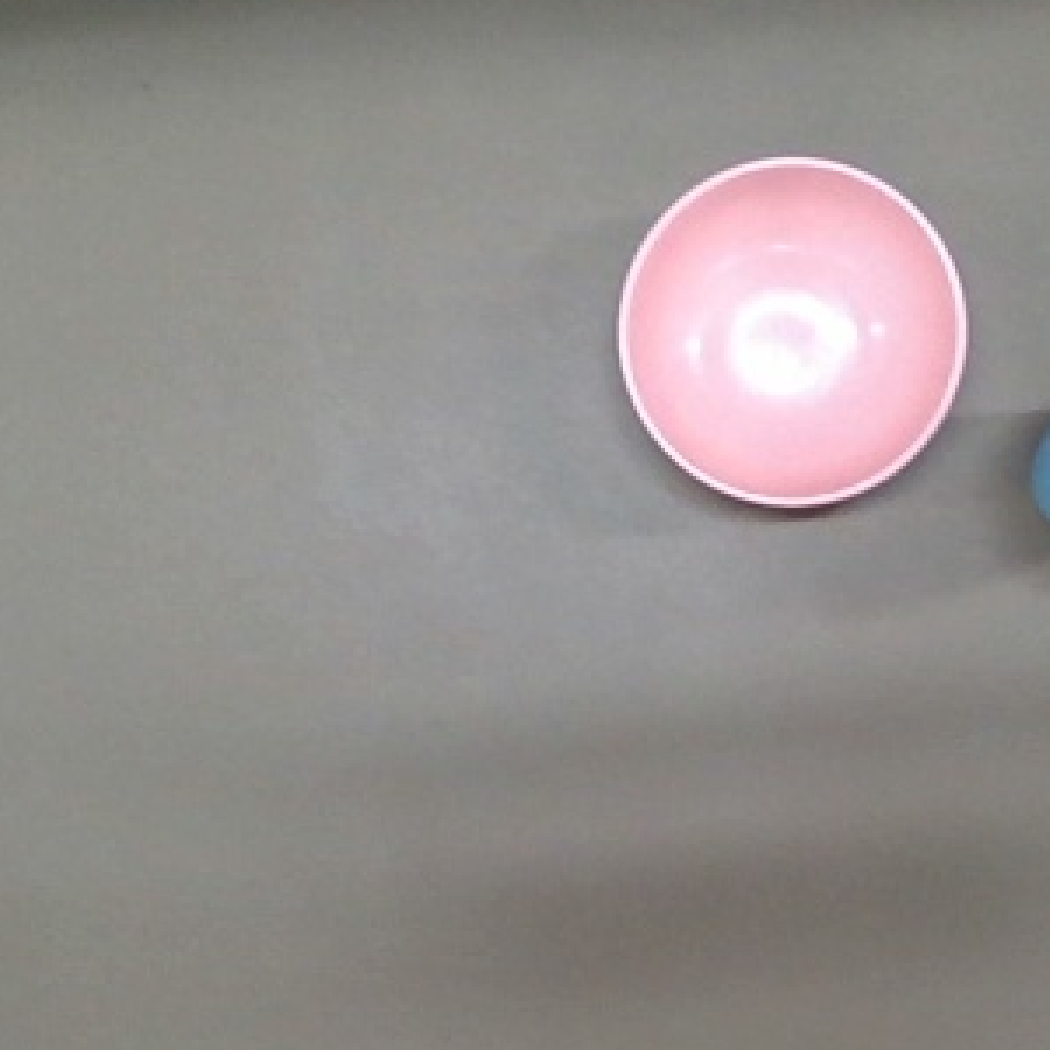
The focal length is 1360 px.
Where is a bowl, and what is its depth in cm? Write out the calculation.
Position in the image: (789, 323)
Edges: (621, 332), (967, 332)
Apparent size = 967 − 621 = 346 px
True size ≈ 13.6 cm
Distance from the camera = focal length × true size ÷ apparent size = 1360 × 13.6 ÷ 346 = 53.5 cm
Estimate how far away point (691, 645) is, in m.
0.586
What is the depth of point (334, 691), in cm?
59.2
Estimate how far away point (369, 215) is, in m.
0.582
